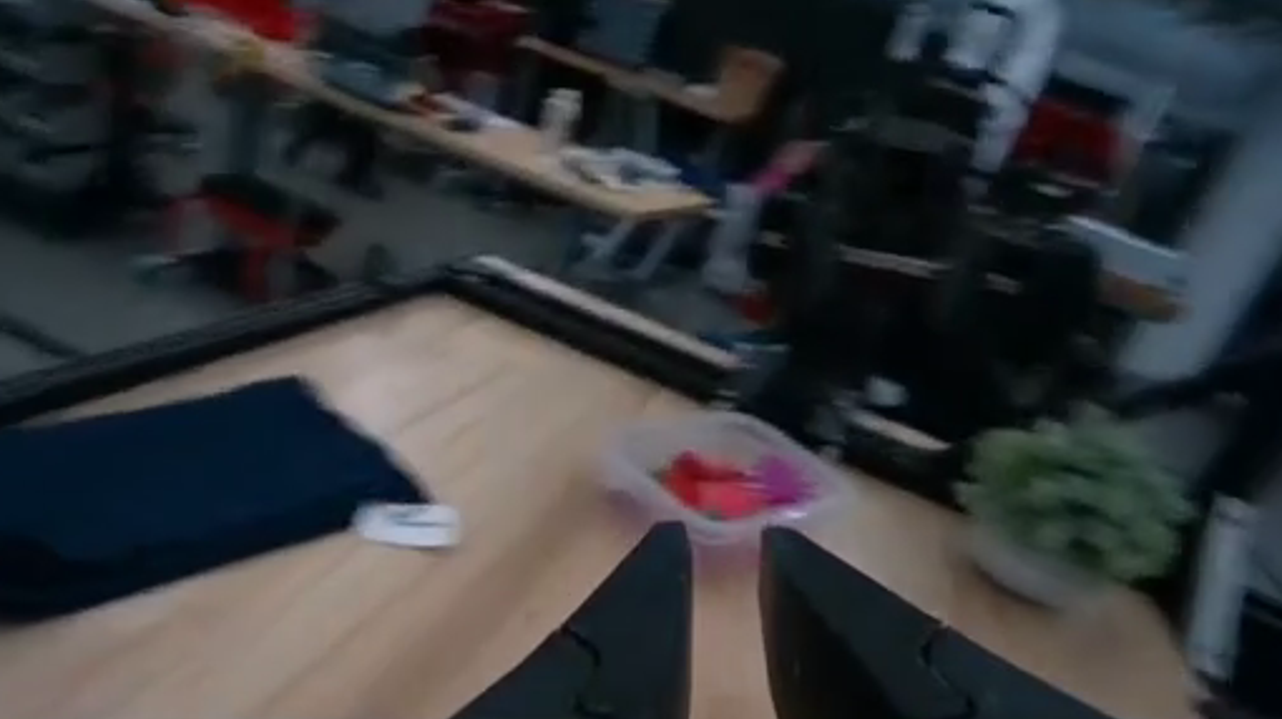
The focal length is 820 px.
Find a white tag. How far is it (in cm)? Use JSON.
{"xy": [398, 524], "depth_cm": 46.0}
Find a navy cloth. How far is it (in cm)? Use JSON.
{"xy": [61, 516], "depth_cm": 36.2}
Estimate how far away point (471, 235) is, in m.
4.07
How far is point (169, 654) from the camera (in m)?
0.33
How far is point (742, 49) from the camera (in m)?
5.13
